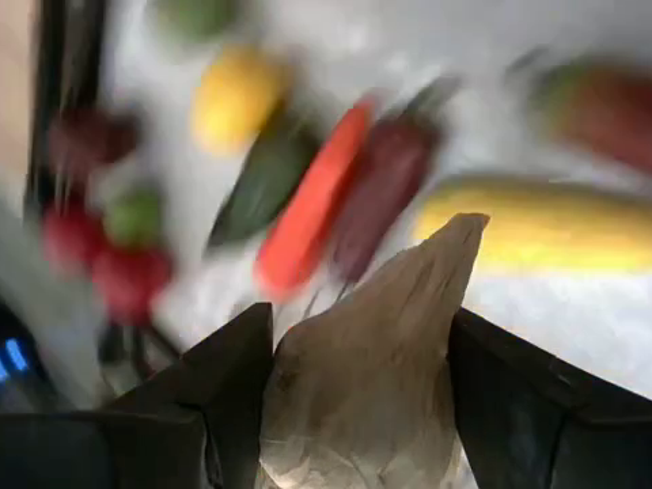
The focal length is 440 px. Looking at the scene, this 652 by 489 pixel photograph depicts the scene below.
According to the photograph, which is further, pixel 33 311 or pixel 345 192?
pixel 33 311

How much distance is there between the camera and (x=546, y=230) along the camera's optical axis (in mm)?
196

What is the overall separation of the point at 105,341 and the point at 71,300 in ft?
7.934

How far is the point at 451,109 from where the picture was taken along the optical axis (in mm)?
240

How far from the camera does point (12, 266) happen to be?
9.296 feet

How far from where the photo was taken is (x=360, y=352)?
93mm

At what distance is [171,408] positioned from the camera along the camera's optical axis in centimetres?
5.8

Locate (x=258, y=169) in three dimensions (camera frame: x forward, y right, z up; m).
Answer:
(0.281, -0.043, 0.048)

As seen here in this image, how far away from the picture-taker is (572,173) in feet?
0.719

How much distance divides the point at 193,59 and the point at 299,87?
98 mm

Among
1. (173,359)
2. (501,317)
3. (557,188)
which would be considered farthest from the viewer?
(173,359)

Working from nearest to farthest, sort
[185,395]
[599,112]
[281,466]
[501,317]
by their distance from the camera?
1. [185,395]
2. [281,466]
3. [599,112]
4. [501,317]

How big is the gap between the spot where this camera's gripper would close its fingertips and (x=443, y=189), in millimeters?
133

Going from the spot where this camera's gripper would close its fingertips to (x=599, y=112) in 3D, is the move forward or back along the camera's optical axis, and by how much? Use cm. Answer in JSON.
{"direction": "forward", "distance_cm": 6.6}

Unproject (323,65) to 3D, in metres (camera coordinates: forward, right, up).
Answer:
(0.271, -0.001, 0.110)

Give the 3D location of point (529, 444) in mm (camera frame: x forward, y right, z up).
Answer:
(66, 30, -30)

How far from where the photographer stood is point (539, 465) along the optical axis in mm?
64

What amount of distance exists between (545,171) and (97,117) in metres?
0.323

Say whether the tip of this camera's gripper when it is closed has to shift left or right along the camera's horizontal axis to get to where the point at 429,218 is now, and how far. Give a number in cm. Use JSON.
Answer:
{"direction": "right", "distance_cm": 4.5}

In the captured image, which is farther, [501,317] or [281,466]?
[501,317]

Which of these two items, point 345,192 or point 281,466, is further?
point 345,192

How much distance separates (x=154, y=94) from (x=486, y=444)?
0.365m

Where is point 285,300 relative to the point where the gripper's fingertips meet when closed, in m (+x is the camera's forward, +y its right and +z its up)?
(0.242, -0.039, -0.025)

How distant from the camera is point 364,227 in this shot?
24.8 centimetres

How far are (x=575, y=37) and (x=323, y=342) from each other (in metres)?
0.194

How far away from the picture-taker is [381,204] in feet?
0.776

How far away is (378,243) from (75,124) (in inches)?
10.30
